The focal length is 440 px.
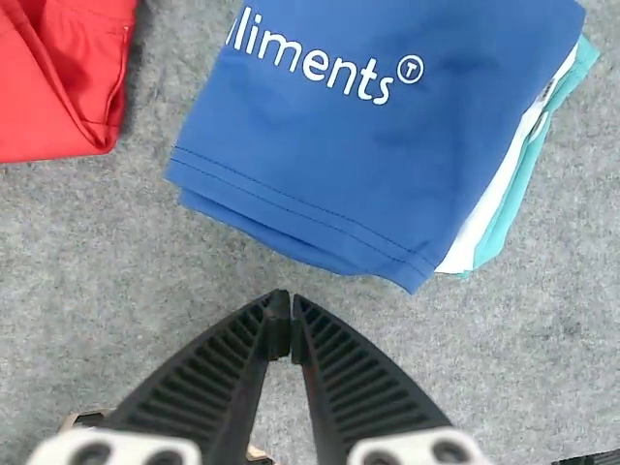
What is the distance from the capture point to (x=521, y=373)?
302 millimetres

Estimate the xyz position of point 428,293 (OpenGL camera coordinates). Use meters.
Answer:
(0.070, -0.039, -0.282)

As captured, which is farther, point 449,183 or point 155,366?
point 155,366

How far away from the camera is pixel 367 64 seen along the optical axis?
0.674 ft

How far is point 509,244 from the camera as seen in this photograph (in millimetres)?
284

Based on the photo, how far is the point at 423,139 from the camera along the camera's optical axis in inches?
8.09

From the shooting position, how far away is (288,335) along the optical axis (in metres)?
0.125

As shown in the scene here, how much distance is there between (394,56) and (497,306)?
0.178m

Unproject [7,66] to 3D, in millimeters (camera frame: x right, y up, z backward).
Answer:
(-149, 79, -207)

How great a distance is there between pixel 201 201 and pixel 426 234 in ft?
0.357

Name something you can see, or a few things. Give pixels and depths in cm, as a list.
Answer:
- blue shirt [387, 145]: 20.7 cm

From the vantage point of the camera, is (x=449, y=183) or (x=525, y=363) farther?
(x=525, y=363)

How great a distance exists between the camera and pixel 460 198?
0.206m

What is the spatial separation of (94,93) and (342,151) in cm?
12.6

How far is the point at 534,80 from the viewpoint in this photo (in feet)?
0.643

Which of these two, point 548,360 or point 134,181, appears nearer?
point 134,181

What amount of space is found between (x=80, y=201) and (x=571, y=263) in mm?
306

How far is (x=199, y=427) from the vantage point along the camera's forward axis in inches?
3.20
